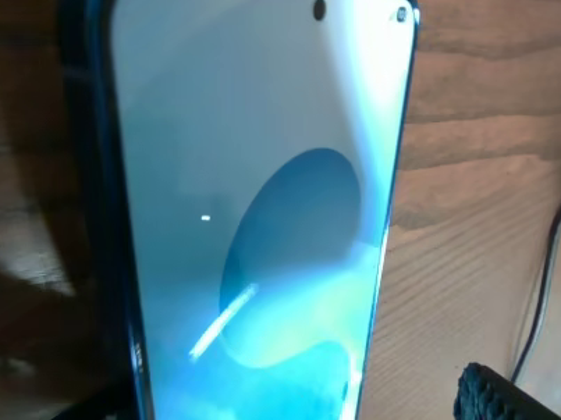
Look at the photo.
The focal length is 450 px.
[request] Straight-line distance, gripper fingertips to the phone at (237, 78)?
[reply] Around 6.4 cm to the phone at (237, 78).
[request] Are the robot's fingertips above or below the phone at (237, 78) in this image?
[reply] In the image, the robot's fingertips are below the phone at (237, 78).
